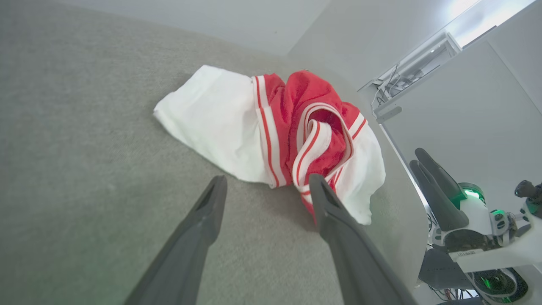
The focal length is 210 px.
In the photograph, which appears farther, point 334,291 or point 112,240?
point 334,291

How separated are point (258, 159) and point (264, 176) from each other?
1.8 centimetres

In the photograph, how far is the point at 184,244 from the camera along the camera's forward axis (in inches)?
2.71

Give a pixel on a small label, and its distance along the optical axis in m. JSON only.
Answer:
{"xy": [465, 253], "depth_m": 0.221}

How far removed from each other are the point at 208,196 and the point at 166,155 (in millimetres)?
101

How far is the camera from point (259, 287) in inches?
6.67

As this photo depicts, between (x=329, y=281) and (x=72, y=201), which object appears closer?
(x=72, y=201)

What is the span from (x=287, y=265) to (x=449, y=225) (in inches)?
8.36

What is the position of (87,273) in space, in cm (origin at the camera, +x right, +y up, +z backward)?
(-10.3, -6.2, -11.0)

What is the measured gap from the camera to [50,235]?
0.352 ft

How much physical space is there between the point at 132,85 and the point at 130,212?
0.119m

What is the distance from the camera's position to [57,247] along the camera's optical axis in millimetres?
107

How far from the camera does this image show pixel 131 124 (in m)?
0.165

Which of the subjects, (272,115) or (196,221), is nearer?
(196,221)

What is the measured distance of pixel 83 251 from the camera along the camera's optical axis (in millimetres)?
113

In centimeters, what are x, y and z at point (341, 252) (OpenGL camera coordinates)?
(2.4, -3.1, -7.1)

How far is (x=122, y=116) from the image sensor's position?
16.4 centimetres

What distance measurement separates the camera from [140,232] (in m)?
0.135
